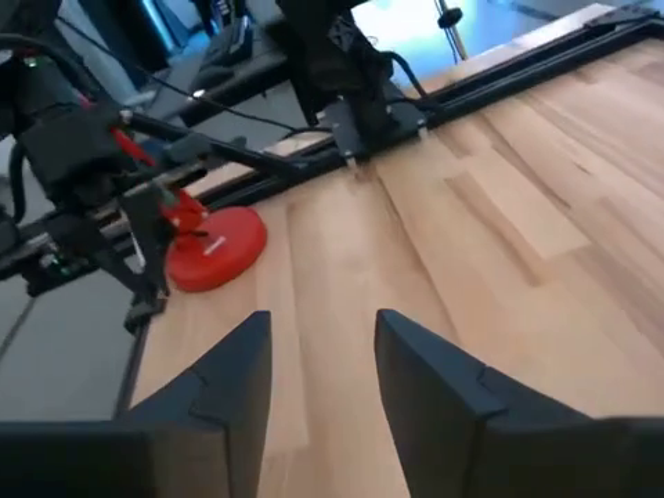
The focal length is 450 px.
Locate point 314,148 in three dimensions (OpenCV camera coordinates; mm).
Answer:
(-29, -156, 703)

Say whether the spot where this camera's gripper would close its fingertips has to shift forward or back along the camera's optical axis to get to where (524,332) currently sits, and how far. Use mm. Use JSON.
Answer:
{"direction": "forward", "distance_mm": 254}

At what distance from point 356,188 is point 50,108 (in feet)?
1.259

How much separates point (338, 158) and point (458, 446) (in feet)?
2.017

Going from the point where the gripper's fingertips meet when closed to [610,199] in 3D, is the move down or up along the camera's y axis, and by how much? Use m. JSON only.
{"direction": "up", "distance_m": 0.064}

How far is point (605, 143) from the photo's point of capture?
0.503m

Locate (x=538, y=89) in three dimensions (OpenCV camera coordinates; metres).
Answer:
(0.276, -0.215, 0.636)

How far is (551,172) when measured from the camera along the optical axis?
49.7 cm

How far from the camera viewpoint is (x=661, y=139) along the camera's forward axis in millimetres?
477

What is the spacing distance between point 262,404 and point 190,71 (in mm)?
1311

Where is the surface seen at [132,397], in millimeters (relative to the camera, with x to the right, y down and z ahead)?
(-214, 159, 458)

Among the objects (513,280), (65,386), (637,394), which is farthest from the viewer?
(65,386)

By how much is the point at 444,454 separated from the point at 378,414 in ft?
0.963

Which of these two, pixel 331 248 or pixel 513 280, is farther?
pixel 331 248

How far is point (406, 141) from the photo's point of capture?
0.655m

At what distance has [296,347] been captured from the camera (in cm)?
43.2

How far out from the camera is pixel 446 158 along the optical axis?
0.589 meters

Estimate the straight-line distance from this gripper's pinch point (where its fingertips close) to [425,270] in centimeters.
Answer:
35.3

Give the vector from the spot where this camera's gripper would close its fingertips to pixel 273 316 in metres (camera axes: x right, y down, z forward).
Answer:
(-0.062, 0.052, 0.368)

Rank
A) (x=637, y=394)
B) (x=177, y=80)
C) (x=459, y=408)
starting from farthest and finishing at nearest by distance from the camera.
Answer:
(x=177, y=80), (x=637, y=394), (x=459, y=408)

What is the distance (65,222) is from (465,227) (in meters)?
0.372

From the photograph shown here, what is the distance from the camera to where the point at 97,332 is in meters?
2.069

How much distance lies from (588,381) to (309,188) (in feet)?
1.417

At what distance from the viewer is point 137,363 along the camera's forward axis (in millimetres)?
496

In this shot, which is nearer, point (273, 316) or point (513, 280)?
point (513, 280)

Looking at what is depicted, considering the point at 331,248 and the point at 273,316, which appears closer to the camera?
the point at 273,316

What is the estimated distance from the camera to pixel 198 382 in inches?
2.59
